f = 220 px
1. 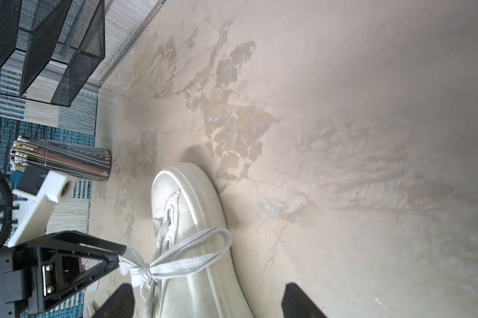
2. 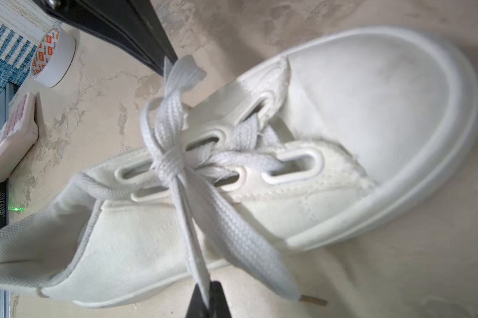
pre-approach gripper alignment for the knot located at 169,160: Left 1.5 cm, up 5.0 cm
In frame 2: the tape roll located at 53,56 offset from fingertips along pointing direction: 31.2 cm
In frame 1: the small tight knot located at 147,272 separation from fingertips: 14.4 cm
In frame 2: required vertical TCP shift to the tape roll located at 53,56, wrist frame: Up 8.7 cm
